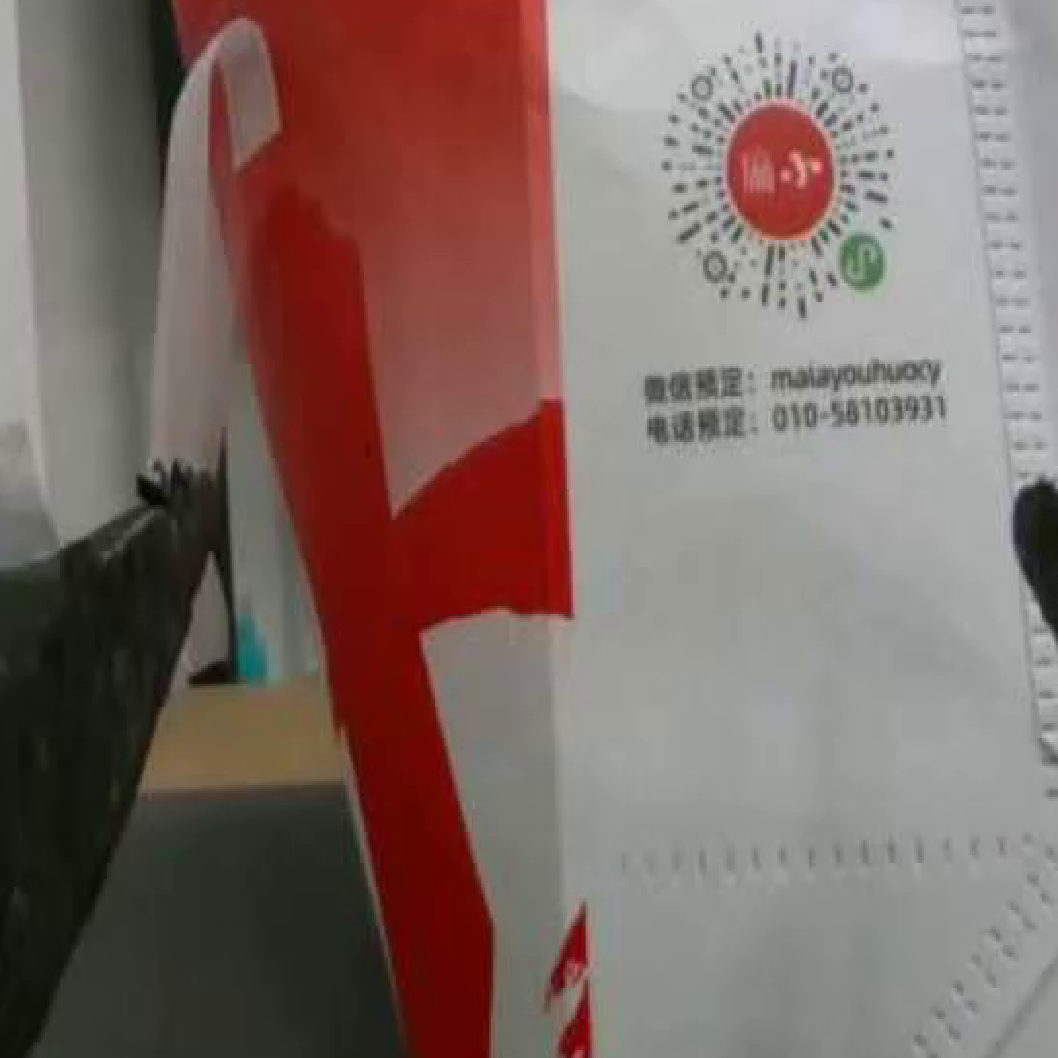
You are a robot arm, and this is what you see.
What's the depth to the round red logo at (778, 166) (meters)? 0.195 m
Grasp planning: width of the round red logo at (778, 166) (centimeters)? 2.3 cm
